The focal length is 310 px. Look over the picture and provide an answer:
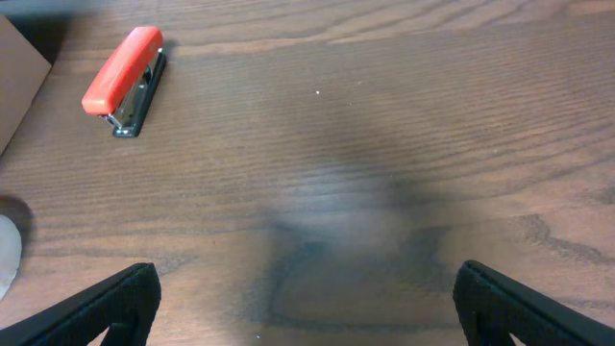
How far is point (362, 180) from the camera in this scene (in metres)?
0.211

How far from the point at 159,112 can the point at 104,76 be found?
0.147ft

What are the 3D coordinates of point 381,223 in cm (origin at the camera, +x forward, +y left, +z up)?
(19.5, -4.8, -3.2)

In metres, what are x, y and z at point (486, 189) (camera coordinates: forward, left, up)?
(0.202, -0.119, -0.012)

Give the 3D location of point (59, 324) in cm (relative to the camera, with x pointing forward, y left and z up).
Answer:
(6.2, 4.9, -3.1)

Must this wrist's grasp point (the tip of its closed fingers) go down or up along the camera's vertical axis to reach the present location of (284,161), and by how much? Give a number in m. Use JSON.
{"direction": "up", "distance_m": 0.042}

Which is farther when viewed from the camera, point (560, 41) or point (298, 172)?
point (560, 41)

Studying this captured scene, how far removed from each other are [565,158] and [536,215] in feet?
0.175

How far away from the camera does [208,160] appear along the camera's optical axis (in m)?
0.225

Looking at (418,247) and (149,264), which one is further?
(418,247)

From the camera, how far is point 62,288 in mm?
185

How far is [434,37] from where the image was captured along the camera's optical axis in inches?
10.94

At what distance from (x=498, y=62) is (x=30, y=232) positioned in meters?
0.372

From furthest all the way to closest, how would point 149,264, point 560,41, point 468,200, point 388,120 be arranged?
1. point 560,41
2. point 388,120
3. point 468,200
4. point 149,264

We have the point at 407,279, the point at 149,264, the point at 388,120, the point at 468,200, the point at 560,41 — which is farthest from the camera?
the point at 560,41

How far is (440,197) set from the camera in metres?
0.201

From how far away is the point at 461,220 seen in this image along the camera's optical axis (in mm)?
193

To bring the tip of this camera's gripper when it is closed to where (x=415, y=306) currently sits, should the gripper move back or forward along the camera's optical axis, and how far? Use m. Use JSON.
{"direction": "forward", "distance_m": 0.076}

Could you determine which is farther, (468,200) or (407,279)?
(468,200)

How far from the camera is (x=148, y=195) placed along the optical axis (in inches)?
8.43

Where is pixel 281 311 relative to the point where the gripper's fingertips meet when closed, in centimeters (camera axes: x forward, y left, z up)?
(7.8, 1.3, -4.3)

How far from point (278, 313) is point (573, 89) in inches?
10.71

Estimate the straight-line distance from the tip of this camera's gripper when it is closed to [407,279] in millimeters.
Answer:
105

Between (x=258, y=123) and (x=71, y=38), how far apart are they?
229 mm

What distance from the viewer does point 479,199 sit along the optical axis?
0.653ft

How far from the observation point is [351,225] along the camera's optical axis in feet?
0.641

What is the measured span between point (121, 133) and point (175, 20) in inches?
5.72
